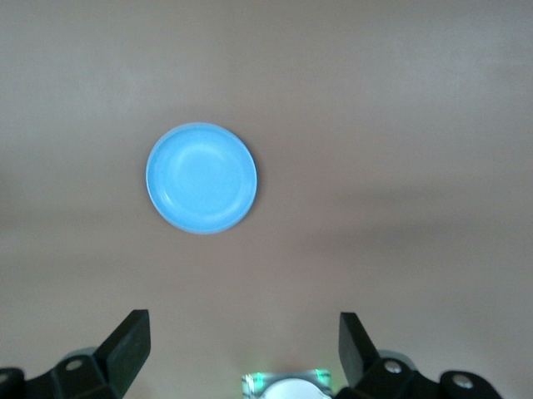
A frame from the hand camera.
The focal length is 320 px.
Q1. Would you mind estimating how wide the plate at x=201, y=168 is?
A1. 20.1 centimetres

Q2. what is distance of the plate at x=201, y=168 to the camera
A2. 59.6 centimetres

